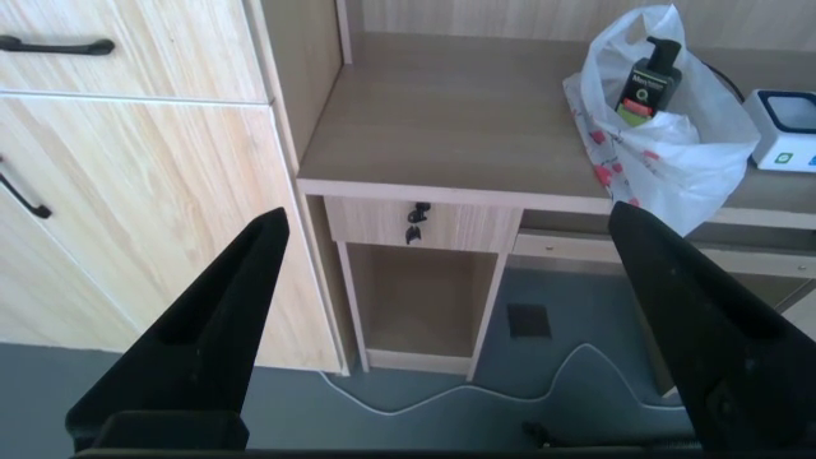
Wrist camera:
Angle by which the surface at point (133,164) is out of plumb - 3 degrees
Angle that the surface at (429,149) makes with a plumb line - 90 degrees
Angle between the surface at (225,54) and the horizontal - 86 degrees
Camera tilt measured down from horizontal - 50 degrees
